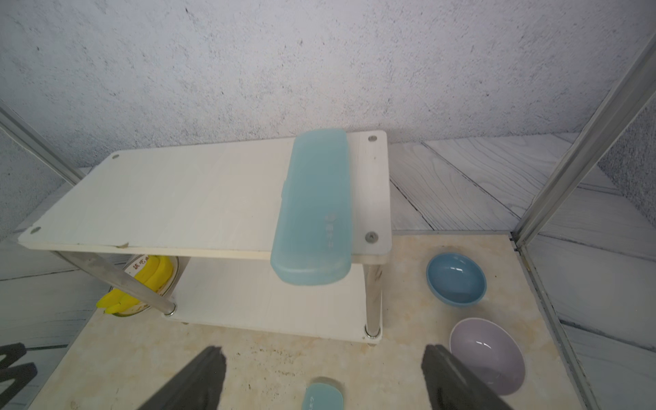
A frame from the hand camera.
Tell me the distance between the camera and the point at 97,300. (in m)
Around 0.670 m
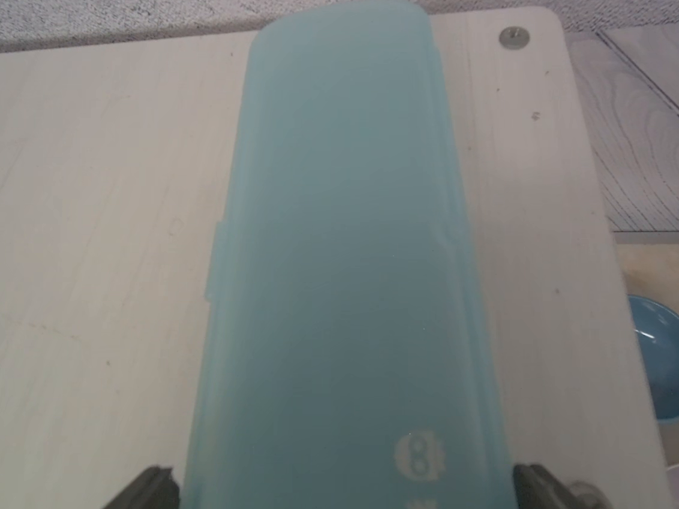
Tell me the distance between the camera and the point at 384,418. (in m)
Around 0.094 m
